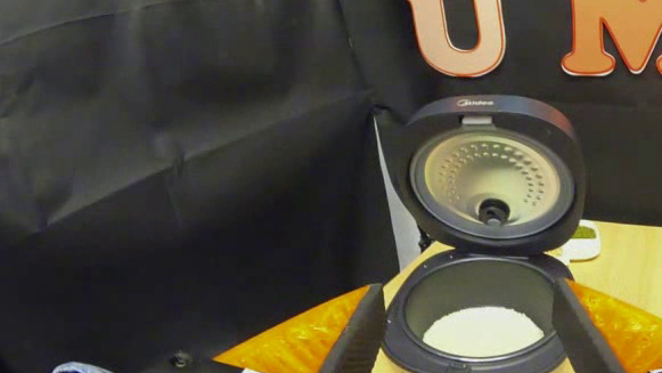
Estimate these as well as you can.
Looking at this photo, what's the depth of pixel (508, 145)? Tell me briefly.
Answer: Estimated at 35.7 cm.
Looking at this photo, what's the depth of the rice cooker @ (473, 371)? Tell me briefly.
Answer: Estimated at 29.2 cm.
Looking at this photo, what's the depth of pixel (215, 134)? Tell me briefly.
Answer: Estimated at 83.9 cm.
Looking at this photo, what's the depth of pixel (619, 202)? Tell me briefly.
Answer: Estimated at 64.2 cm.
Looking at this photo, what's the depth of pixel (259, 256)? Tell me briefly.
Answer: Estimated at 96.3 cm.
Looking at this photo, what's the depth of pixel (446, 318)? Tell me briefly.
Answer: Estimated at 51.2 cm.
